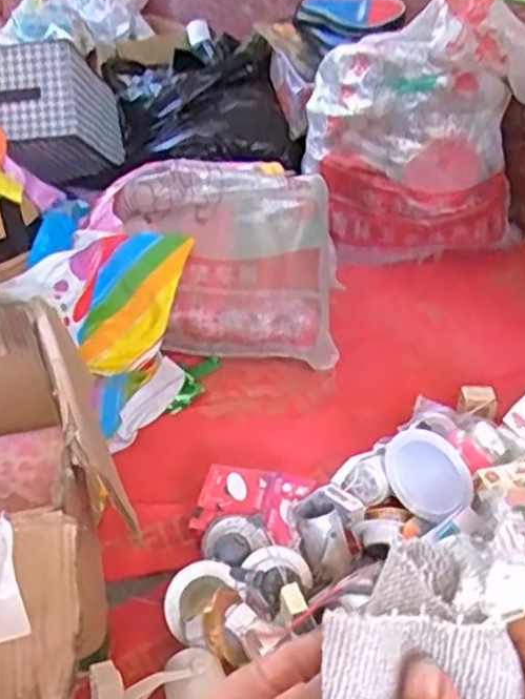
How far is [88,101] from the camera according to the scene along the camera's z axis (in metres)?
1.59

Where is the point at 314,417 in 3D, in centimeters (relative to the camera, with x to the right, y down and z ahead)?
(9.3, 12.6, 137.5)

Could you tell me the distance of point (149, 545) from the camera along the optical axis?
108.3cm

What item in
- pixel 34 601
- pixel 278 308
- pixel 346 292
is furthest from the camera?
pixel 346 292

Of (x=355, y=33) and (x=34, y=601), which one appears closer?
(x=34, y=601)

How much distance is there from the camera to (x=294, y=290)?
138.1cm

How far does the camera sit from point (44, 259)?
4.332 feet

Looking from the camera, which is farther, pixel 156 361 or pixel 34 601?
pixel 156 361

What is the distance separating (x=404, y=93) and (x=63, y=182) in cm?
82.2

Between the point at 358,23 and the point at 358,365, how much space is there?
96.5cm

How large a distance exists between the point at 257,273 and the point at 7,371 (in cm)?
58.1

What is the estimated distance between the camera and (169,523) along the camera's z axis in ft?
3.62

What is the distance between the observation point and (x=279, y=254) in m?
1.43

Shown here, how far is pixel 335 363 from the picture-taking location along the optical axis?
1.47m

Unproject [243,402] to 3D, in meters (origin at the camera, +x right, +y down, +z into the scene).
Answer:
(-0.035, 0.097, 1.382)

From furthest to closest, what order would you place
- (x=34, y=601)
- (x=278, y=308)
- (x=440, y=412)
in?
(x=278, y=308) > (x=440, y=412) > (x=34, y=601)

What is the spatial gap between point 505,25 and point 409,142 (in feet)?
0.87

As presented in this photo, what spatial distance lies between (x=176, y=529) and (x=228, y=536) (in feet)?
0.35

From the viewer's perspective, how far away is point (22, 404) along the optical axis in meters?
1.01

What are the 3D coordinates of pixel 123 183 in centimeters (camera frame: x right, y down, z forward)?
(-27.4, -32.5, 149.8)

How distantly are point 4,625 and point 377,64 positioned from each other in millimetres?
1290

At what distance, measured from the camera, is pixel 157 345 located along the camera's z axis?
1.38 m

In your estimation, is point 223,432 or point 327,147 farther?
point 327,147
